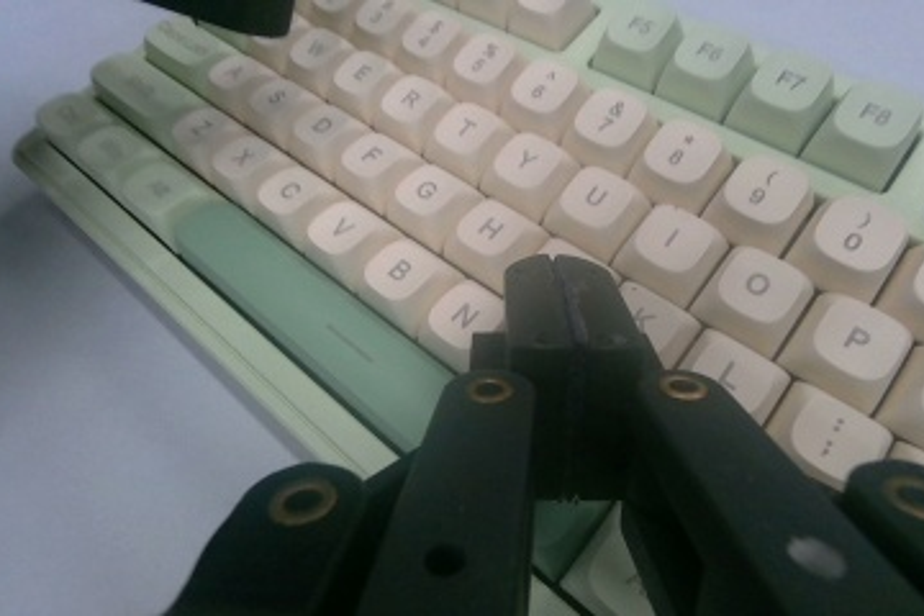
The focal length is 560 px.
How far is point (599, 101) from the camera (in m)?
0.127
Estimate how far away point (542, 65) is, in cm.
13.4
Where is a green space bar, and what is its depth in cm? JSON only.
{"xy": [376, 368], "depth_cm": 10.9}
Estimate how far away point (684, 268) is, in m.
0.109
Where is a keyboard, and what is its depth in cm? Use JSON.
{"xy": [314, 178], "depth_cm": 13.3}
